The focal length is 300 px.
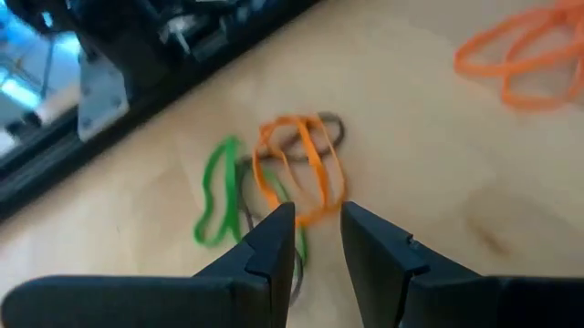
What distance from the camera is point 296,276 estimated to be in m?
0.144

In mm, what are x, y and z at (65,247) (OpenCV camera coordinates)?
(-175, 61, 224)

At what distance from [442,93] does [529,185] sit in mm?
66

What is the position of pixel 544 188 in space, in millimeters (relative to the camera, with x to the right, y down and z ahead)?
(105, 9, 123)

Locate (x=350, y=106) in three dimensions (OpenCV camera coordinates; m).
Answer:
(0.035, -0.039, 0.186)

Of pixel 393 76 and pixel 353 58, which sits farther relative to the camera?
pixel 353 58

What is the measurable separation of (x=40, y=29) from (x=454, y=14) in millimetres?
266

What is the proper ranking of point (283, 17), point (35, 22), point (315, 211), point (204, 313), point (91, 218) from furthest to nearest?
point (283, 17) → point (91, 218) → point (35, 22) → point (315, 211) → point (204, 313)

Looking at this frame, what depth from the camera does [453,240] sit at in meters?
0.126

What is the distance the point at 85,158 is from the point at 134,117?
0.061 meters

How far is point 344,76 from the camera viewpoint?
201 millimetres

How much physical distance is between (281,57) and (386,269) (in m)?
0.207

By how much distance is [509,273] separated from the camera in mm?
113

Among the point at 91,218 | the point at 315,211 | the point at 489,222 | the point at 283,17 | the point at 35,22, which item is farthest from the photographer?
the point at 283,17

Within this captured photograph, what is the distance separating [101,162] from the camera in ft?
0.866

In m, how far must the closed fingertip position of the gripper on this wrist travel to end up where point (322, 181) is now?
0.054

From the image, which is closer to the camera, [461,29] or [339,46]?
[461,29]

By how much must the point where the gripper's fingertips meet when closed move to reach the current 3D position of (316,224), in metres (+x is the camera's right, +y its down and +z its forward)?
(0.001, 0.011, 0.045)

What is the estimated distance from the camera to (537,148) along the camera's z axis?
0.131m

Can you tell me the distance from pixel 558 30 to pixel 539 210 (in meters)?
0.103

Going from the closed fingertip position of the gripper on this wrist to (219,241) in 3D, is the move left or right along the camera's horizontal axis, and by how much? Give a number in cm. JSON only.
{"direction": "left", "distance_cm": 5.4}

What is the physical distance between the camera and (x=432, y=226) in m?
0.132

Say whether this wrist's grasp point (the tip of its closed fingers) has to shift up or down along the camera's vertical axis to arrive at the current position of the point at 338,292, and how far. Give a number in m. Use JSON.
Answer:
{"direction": "down", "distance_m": 0.037}

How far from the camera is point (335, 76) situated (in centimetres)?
20.6

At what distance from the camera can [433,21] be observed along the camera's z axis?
0.196 metres

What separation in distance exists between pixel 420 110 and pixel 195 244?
0.152 meters

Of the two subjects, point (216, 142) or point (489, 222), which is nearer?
point (489, 222)
